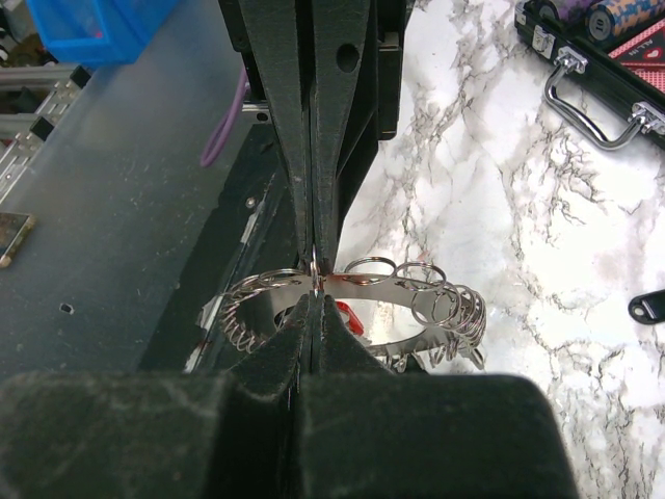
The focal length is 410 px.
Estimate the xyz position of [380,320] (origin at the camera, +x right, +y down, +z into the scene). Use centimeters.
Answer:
(3.9, 5.9, 35.2)

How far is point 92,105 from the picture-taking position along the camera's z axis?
65.8 cm

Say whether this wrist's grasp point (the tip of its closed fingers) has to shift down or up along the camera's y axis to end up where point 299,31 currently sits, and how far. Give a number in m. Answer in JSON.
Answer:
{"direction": "up", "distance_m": 0.097}

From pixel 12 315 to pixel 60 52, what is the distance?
1.514ft

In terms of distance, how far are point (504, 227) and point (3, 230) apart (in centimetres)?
62.6

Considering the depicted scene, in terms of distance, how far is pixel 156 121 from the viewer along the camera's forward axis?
582 mm

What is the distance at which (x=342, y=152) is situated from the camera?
0.163m

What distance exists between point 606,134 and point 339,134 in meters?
0.338

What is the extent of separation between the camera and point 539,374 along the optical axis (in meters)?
0.297

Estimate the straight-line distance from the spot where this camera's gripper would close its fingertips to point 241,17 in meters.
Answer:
0.114

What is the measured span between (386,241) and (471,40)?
0.284 m

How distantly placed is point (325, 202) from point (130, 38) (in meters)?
0.684

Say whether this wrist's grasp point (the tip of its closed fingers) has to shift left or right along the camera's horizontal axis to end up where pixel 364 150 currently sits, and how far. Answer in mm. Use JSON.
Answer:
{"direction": "right", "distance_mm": 20}

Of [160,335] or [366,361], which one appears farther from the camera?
[160,335]

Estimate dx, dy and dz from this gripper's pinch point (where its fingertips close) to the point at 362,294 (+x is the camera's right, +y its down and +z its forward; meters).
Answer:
(0.018, 0.000, 0.039)

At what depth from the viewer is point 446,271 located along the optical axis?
35.8cm

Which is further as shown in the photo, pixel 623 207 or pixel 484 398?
pixel 623 207

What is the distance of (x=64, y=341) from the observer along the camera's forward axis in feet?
1.445

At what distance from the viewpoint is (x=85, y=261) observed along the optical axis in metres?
0.489

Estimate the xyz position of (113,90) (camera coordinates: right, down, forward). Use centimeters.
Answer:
(-36.1, -26.2, 65.8)

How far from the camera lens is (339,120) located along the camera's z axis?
5.90 inches

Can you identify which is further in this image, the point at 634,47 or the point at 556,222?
the point at 634,47

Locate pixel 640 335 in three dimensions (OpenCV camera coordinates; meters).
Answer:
(0.220, 0.060, 0.291)

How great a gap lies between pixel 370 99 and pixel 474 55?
363 millimetres

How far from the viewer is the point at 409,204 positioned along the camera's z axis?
399 millimetres

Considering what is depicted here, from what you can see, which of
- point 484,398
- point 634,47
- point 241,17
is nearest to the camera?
point 484,398

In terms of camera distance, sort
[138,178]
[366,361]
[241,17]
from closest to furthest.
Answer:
1. [366,361]
2. [241,17]
3. [138,178]
